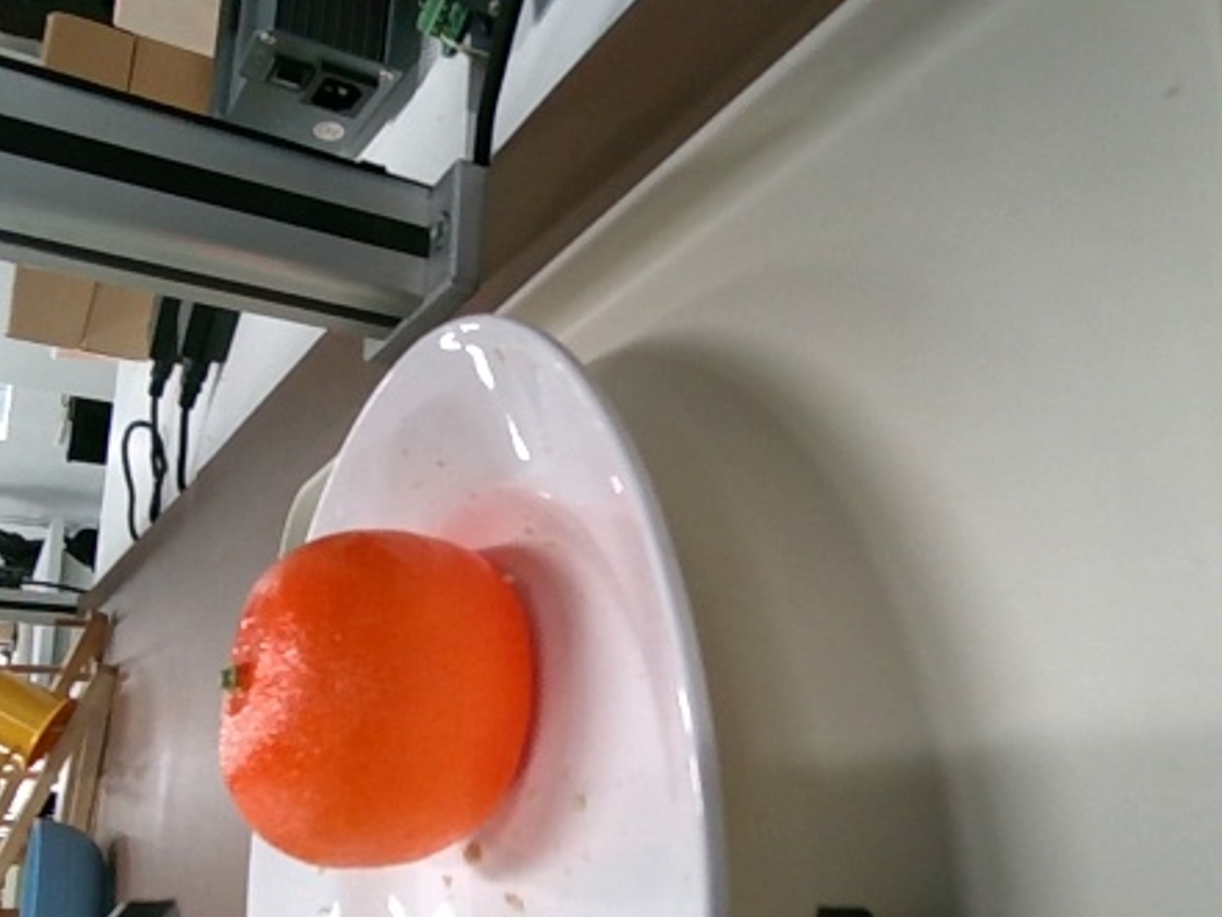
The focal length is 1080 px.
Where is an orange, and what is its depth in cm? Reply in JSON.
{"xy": [381, 677], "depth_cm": 20.3}
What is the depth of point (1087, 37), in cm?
13.6
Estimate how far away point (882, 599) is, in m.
0.155
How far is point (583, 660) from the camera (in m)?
0.212
